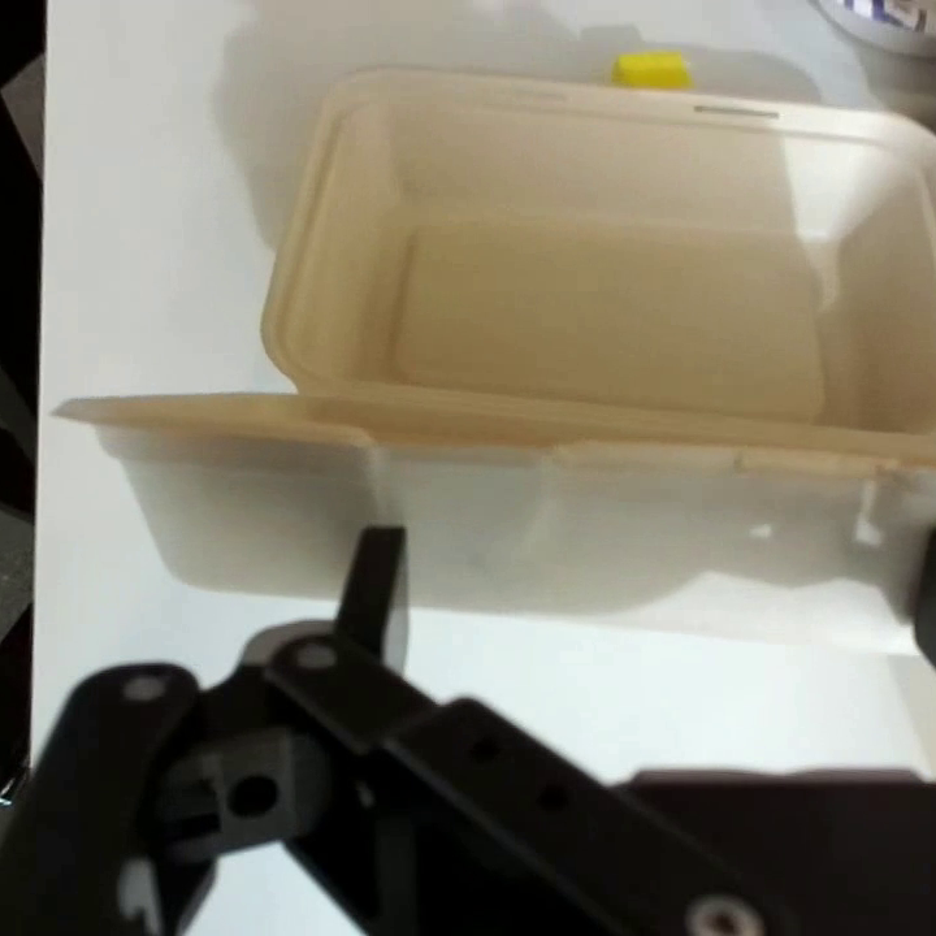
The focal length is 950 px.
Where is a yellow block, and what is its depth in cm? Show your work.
Pixel: (655, 66)
Endpoints: (612, 70), (688, 70)
Size in the image = 688 - 612 = 76 px
Physical size: about 3.1 cm
Distance = focal length * physical size / size in the image = 950 * 3.1 / 76 = 38.8 cm
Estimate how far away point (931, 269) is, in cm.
32.4
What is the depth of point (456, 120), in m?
0.37
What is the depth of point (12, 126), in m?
0.61
